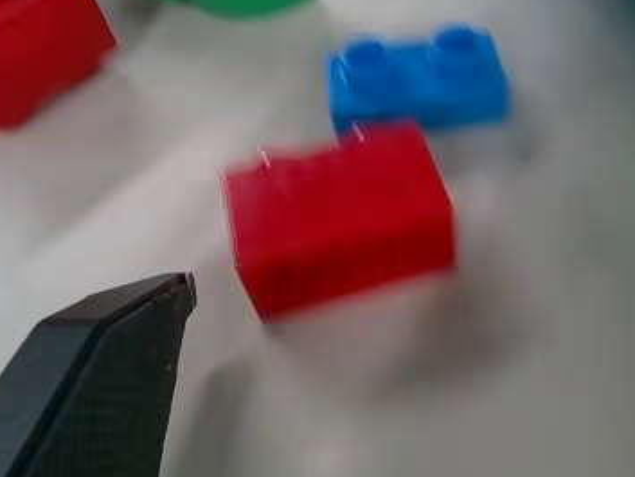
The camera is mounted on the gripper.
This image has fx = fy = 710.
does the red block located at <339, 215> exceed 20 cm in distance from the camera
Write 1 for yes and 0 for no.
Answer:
0
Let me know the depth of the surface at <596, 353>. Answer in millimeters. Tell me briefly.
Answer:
The camera sees the surface at <596, 353> at a depth of 100 mm.
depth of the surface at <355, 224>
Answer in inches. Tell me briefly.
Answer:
In camera coordinates, the surface at <355, 224> has a depth of 4.1 in.
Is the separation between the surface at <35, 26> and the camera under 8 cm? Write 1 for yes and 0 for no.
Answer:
0
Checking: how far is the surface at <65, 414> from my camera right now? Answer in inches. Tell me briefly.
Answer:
The estimated depth of the surface at <65, 414> from the camera is 2.7 in.
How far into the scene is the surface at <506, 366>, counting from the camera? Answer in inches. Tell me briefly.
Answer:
In this image, the depth of the surface at <506, 366> is roughly 4.0 in.
